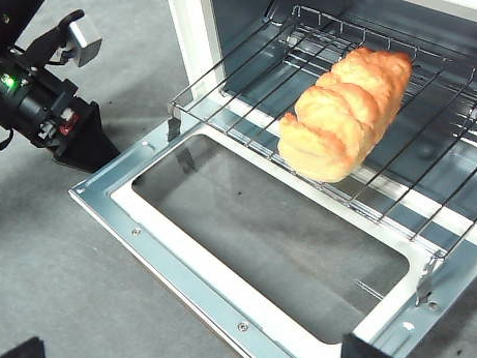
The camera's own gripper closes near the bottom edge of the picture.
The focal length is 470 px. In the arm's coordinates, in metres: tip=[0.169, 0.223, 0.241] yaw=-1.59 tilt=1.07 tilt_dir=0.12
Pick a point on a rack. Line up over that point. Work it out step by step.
Rack: at (433, 146)
Where the gripper would land: below the picture
Offset right in the picture: about 0.162 m
Offset up in the picture: about 0.256 m
Picture right, in the arm's axes = (cos(yaw), sin(yaw)) = (cos(-1.59), sin(-1.59)) = (-0.019, -1.000)
Picture up, in the arm's axes = (-sin(yaw), cos(yaw)) = (1.000, -0.019)
Move = offset right * picture right + offset up * picture up = 0.162 * (-0.019, -1.000) + 0.256 * (1.000, -0.019) = (0.253, -0.167) m
Goal = tip + move = (0.169, 0.223) + (0.253, -0.167) = (0.422, 0.056) m
Distance to move = sqrt(0.253^2 + (-0.167)^2) = 0.303 m
Lined up already (within 0.02 m)? 0.303 >= 0.02, so no
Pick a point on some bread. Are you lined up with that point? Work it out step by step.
Bread: at (346, 111)
Where the gripper would land: below the picture
Offset right in the picture: about 0.076 m
Offset up in the picture: about 0.192 m
Picture right, in the arm's axes = (cos(yaw), sin(yaw)) = (cos(-1.59), sin(-1.59)) = (-0.019, -1.000)
Picture up, in the arm's axes = (-sin(yaw), cos(yaw)) = (1.000, -0.019)
Move = offset right * picture right + offset up * picture up = 0.076 * (-0.019, -1.000) + 0.192 * (1.000, -0.019) = (0.191, -0.080) m
Goal = tip + move = (0.169, 0.223) + (0.191, -0.080) = (0.360, 0.143) m
Distance to move = sqrt(0.191^2 + (-0.080)^2) = 0.207 m
Lined up (within 0.02 m)? 0.207 >= 0.02, so no
